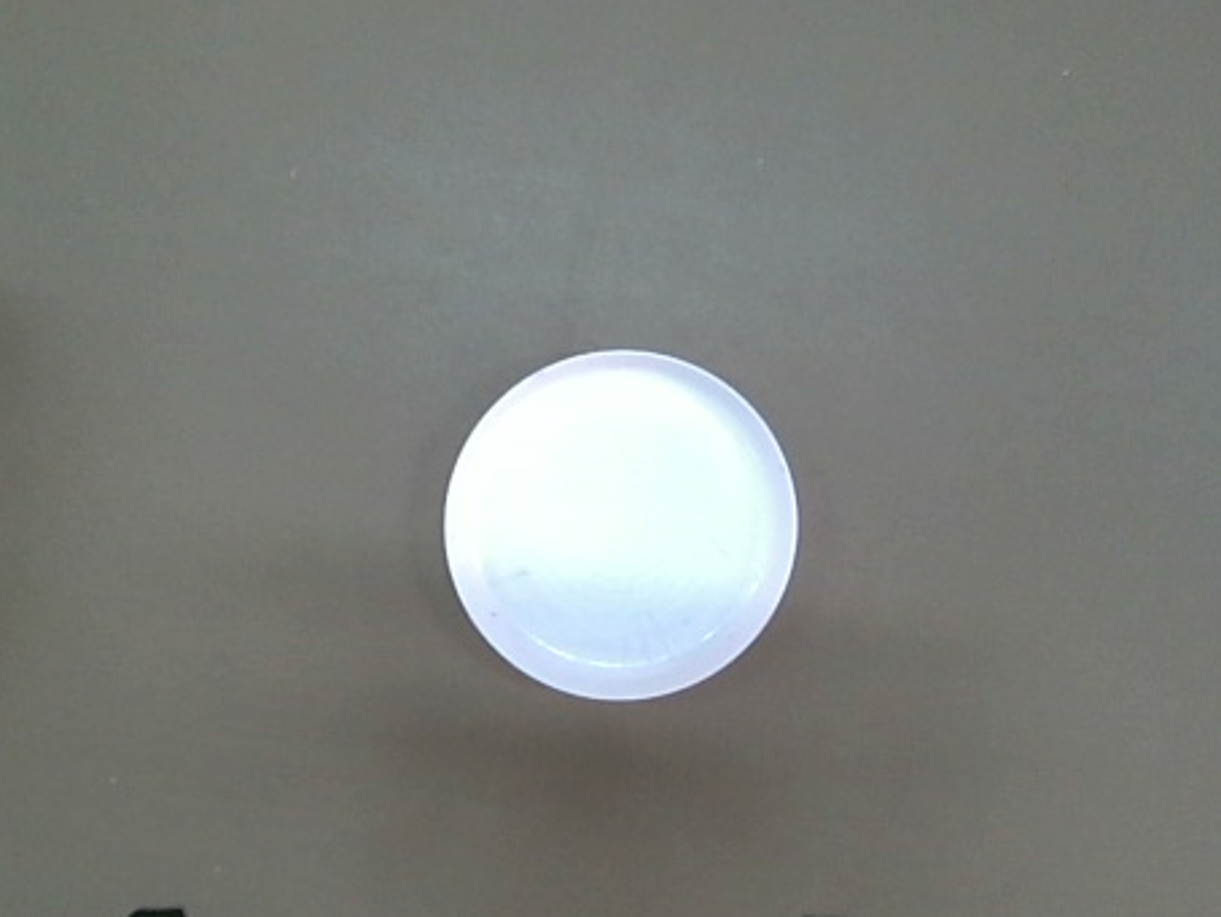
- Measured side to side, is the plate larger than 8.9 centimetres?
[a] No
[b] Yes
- [b] Yes
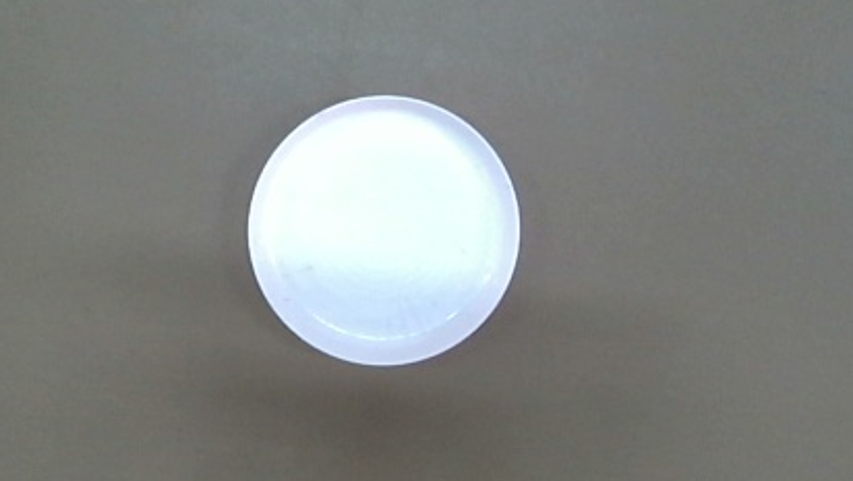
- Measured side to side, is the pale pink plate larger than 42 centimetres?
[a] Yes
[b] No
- [b] No
